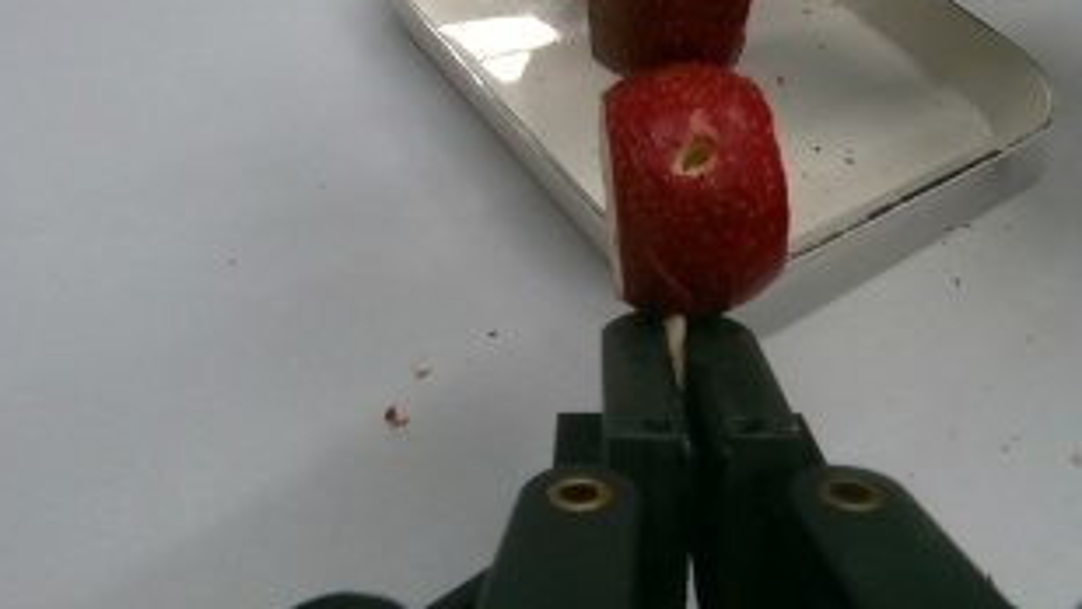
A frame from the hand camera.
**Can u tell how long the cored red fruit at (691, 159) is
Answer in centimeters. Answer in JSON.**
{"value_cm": 3.0}

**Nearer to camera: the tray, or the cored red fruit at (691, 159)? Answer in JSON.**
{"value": "cored red fruit"}

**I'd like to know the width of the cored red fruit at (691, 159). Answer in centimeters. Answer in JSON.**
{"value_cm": 2.0}

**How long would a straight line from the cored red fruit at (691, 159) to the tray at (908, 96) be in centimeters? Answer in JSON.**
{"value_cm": 16.5}

